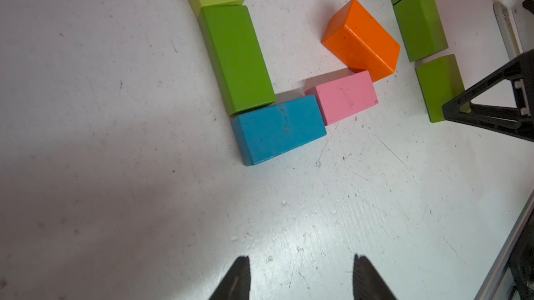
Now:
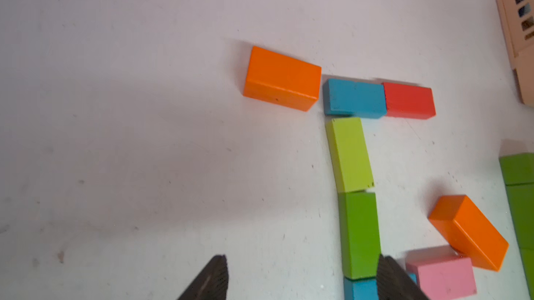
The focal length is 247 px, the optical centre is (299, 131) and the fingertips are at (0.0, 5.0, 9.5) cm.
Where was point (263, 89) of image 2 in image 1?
out of view
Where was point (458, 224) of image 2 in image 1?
[350, 29]
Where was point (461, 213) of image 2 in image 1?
[351, 17]
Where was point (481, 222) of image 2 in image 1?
[372, 25]
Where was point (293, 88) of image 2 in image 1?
out of view
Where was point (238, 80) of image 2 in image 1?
out of view
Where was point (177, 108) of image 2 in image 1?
out of view
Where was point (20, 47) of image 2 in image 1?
out of view
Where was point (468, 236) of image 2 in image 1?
[361, 41]
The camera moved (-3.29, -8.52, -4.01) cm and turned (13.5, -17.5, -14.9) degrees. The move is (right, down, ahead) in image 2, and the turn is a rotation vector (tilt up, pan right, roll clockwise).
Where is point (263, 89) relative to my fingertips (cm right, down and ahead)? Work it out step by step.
Same point in image 1: out of view, so can't triangulate
Depth ≈ 19.6 cm
Right of the camera ≈ -2.9 cm
Down from the camera ≈ -3.1 cm
From the fingertips = (right, down, depth) - fingertips = (-2.9, -3.1, 19.6) - (0.0, 5.0, 9.5) = (-2.9, -8.1, 10.1) cm
Between the fingers? no
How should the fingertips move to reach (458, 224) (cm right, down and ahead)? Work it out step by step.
Same point in image 1: (350, 29)
Lens distortion: small, but non-square pixels can throw off triangulation
Depth ≈ 21.3 cm
Right of the camera ≈ 13.7 cm
Down from the camera ≈ 7.6 cm
From the fingertips = (right, down, depth) - fingertips = (13.7, 7.6, 21.3) - (0.0, 5.0, 9.5) = (13.7, 2.6, 11.8) cm
Between the fingers? no
